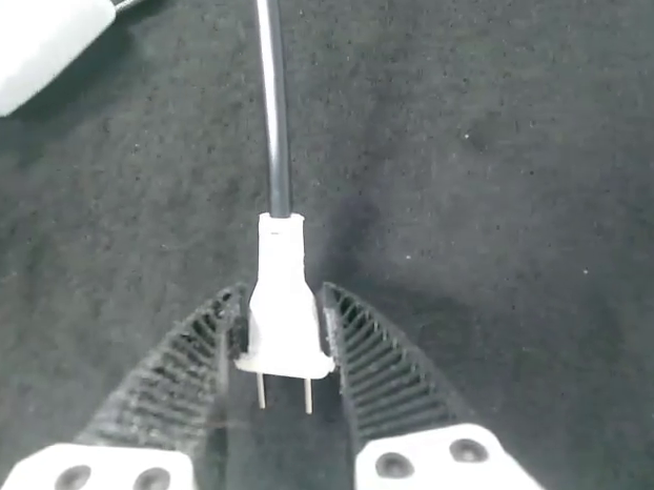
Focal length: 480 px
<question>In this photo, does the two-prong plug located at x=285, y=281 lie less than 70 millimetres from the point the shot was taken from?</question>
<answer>no</answer>
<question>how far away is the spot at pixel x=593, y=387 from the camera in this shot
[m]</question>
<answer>0.145 metres</answer>
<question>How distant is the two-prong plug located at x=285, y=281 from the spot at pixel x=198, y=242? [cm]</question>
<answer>4.5 centimetres</answer>
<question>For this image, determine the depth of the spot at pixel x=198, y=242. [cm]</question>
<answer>14.4 centimetres</answer>
